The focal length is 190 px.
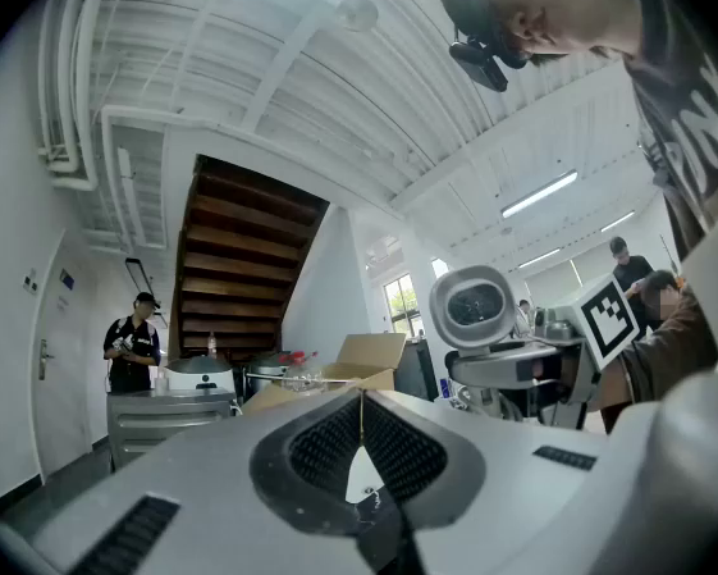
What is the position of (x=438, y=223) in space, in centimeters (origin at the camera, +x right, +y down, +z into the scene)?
(119.3, -97.4, 273.5)

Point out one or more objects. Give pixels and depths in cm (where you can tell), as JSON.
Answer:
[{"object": "standing person", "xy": [135, 342]}, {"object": "dark staircase", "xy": [234, 272], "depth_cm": 176.5}]

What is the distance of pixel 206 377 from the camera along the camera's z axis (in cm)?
109.1

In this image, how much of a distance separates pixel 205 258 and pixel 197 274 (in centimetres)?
23.5

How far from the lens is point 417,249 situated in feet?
7.234

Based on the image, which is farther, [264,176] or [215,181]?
[264,176]

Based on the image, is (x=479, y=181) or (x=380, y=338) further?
(x=479, y=181)

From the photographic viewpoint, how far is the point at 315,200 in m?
1.934

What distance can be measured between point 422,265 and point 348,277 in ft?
3.063

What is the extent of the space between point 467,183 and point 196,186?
2819 mm

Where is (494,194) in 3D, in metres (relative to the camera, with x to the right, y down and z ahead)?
(1.875, -1.317, 2.230)

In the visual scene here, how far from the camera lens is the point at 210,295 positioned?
175.6 cm

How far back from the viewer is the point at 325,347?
6.064ft

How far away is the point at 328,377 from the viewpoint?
4.588 ft

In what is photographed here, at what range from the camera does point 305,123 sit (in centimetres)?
123.2

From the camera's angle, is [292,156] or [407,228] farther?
[407,228]

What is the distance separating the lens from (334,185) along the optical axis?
1592 millimetres

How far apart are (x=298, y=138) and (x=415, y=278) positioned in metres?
1.814
